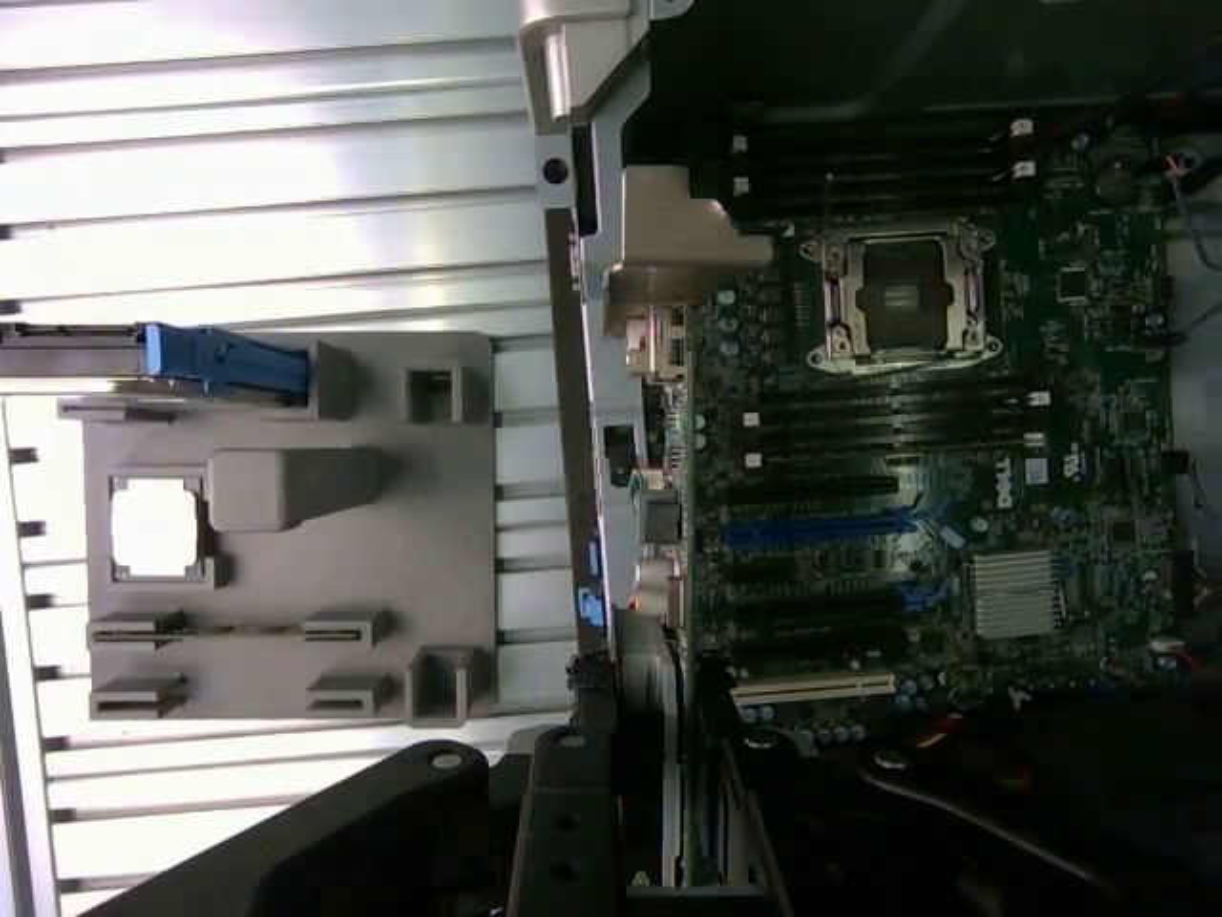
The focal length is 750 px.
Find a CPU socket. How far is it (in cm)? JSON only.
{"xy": [905, 281], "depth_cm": 38.5}
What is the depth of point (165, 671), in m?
0.402
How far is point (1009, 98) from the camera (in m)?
0.368
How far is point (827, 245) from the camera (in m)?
0.384
